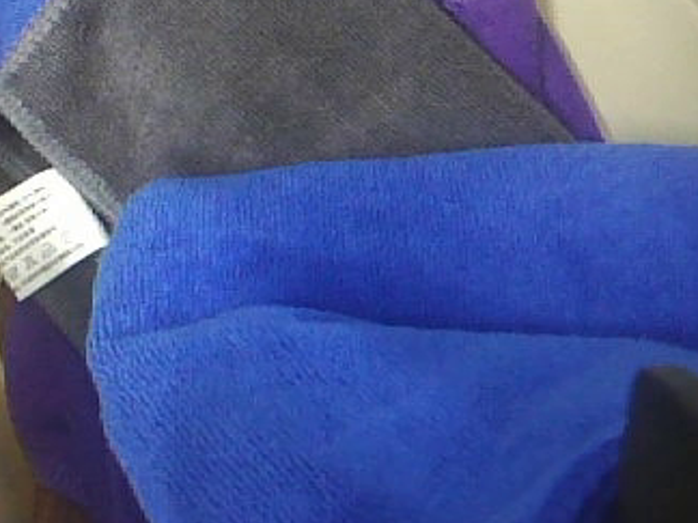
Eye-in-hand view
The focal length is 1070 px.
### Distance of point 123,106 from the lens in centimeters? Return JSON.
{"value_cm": 23.5}

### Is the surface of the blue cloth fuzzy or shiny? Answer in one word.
Fuzzy

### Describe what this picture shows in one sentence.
A blue cloth lies over a grey cloth with a white label beside it, with purple material underneath and a dark object at the lower right edge.

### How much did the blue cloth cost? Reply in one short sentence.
I can't tell its price from the photo.

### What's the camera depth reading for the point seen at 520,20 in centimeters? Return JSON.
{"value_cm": 26.6}

